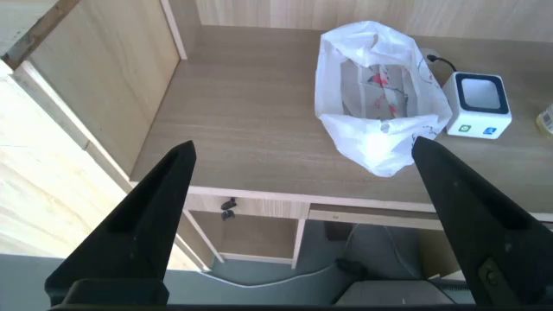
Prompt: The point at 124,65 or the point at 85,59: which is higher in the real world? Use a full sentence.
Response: The one that's higher is the point at 85,59.

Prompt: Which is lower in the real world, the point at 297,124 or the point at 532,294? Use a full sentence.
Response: The one that's lower is the point at 297,124.

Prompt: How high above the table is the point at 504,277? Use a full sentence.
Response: Measured up from the table, the point at 504,277 is at 35.1 centimetres.

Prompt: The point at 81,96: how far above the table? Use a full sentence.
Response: Measured up from the table, the point at 81,96 is at 16.8 centimetres.

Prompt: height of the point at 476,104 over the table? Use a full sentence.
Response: The point at 476,104 is 5.7 centimetres above the table.

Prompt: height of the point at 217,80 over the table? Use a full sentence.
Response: Measured up from the table, the point at 217,80 is at 0.0 centimetres.

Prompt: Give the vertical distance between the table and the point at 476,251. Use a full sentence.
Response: Measured up from the table, the point at 476,251 is at 34.5 centimetres.

